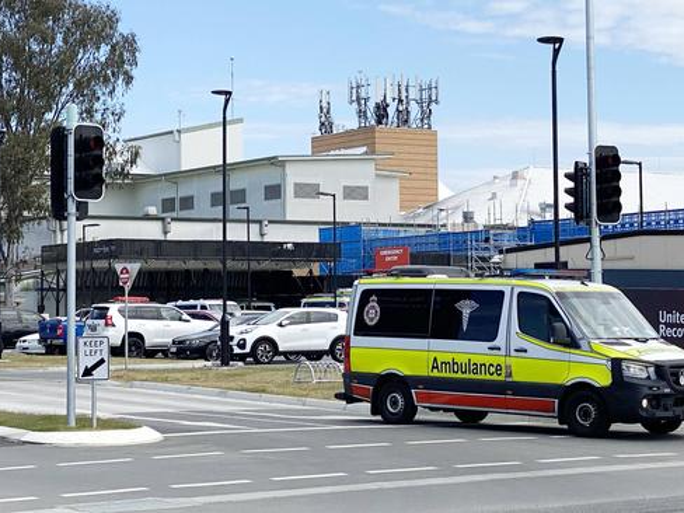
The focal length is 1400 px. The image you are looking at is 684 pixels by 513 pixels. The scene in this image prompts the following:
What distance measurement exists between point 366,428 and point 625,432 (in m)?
3.85

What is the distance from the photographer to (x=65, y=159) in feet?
64.7

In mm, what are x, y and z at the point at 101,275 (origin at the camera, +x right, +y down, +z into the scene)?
(-13284, 1046, 76874)

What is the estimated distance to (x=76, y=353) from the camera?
19829 mm

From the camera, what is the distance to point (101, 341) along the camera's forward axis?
19.7m

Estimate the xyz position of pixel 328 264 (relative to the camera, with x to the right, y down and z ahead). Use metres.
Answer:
(-0.74, 0.43, 78.08)

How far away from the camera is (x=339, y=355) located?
1552 inches

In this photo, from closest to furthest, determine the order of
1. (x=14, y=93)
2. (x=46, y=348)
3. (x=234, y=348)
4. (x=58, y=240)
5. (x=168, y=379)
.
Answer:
(x=168, y=379) < (x=234, y=348) < (x=46, y=348) < (x=14, y=93) < (x=58, y=240)

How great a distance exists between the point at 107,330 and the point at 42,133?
79.0ft

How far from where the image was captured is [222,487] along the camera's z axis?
1390 centimetres

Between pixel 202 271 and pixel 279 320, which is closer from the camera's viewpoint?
pixel 279 320

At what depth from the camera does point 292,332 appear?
39.5 m

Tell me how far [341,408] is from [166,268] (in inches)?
1937

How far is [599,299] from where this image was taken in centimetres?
2061

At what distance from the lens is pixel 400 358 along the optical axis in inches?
847

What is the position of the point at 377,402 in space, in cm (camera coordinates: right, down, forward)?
(56, 229, 2192)

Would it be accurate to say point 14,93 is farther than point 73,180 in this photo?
Yes

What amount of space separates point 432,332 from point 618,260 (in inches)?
666

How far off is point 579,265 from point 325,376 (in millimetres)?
11211

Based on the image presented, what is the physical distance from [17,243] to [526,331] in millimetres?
49208

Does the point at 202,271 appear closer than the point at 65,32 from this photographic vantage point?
No

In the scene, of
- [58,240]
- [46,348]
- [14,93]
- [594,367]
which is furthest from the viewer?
[58,240]

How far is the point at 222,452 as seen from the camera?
57.2ft
